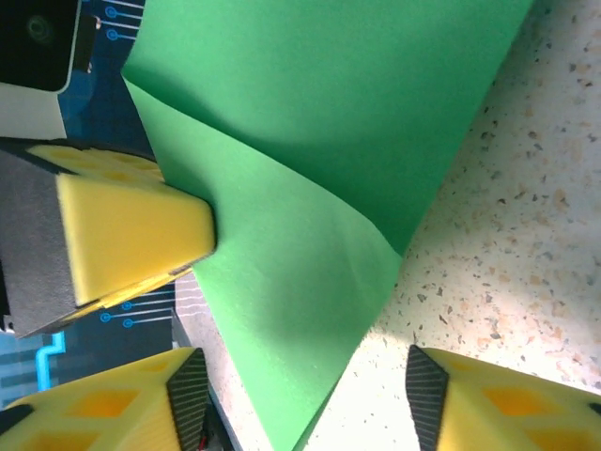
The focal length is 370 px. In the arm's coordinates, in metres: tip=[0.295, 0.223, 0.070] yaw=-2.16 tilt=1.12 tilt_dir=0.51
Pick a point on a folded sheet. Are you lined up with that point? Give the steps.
Folded sheet: pixel (329, 113)
Going straight down, the gripper lands at: (474, 327)
Error right in the image ~ -0.005 m
Error up in the image ~ 0.065 m
Image right, in the arm's axes = (cos(yaw), sin(yaw)) = (cos(-2.16), sin(-2.16)) = (-0.556, -0.831)
Image up, in the arm's axes = (-sin(yaw), cos(yaw)) = (0.831, -0.556)
Move = error right * image right + error up * image up = -0.005 * (-0.556, -0.831) + 0.065 * (0.831, -0.556) = (0.057, -0.032) m
Goal = tip + move = (0.295, 0.223) + (0.057, -0.032) = (0.352, 0.191) m
Distance to move = sqrt(0.057**2 + (-0.032)**2) = 0.065 m
Lined up (within 0.02 m)? 0.065 >= 0.02, so no
